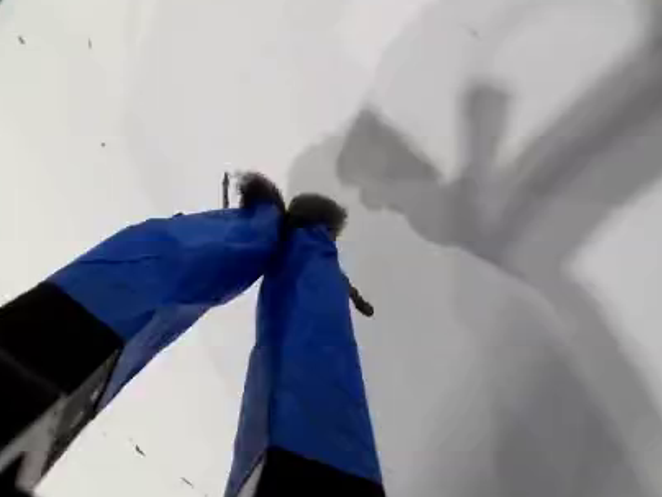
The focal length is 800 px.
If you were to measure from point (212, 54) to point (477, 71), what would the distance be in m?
0.077

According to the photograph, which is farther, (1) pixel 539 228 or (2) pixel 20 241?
(2) pixel 20 241

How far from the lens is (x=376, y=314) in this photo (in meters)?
0.194

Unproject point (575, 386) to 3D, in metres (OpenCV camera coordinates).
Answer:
(0.050, 0.028, 0.167)

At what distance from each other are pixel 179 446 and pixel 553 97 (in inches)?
5.92

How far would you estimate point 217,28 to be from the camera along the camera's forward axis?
21.5 centimetres

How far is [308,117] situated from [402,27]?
32mm

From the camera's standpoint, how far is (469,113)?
175mm

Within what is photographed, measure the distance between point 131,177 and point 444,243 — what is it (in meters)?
0.106

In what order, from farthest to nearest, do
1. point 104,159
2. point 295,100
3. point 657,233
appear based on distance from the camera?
point 104,159 → point 295,100 → point 657,233

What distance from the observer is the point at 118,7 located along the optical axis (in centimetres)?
23.7

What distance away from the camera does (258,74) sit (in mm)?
208

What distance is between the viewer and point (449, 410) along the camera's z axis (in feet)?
0.607

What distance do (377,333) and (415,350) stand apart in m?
0.011

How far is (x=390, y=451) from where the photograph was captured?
196 mm

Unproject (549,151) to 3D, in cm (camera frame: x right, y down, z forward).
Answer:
(4.3, -1.9, 16.6)

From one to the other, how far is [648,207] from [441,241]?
4.3 centimetres

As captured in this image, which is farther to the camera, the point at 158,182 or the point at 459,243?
the point at 158,182

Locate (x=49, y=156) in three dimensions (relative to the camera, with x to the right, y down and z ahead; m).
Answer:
(-0.094, -0.031, 0.265)

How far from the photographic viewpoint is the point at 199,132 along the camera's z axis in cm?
22.2

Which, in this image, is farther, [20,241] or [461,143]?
[20,241]

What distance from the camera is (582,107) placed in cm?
16.1

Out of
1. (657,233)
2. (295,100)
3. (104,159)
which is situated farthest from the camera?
(104,159)
